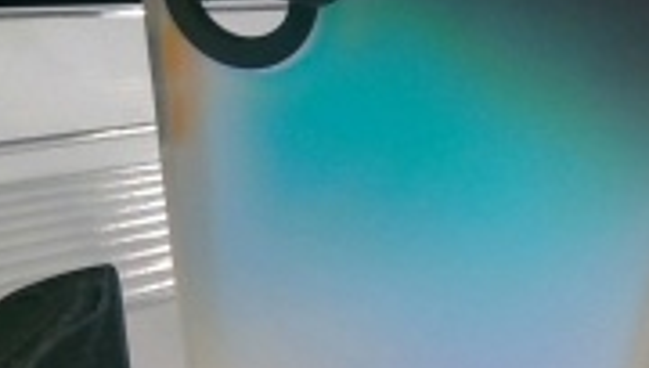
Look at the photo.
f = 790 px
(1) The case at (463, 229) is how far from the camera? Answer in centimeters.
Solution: 10.9 centimeters
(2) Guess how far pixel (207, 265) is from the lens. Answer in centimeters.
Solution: 12.0 centimeters
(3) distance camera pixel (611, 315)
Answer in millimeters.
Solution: 111 millimeters
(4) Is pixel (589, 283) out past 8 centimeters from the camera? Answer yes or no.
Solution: Yes
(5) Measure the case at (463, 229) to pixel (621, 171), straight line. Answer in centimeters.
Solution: 2.3 centimeters
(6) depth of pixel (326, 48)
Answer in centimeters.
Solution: 10.0 centimeters
